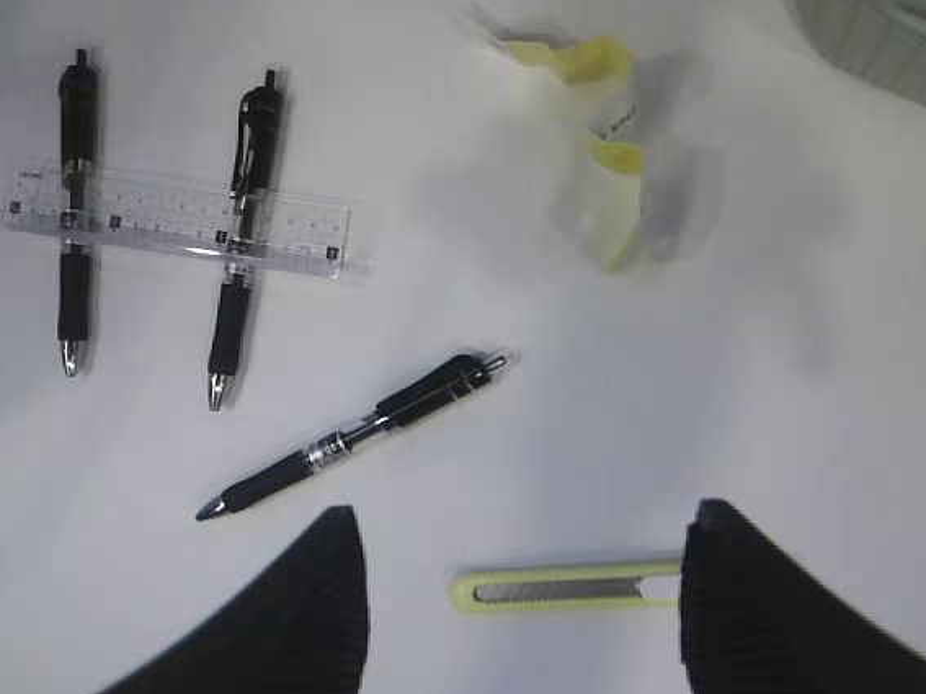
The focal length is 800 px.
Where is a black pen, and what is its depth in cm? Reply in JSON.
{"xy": [77, 87], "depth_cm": 36.0}
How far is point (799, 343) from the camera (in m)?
0.307
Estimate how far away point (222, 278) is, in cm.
35.1
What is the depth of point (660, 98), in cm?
32.3
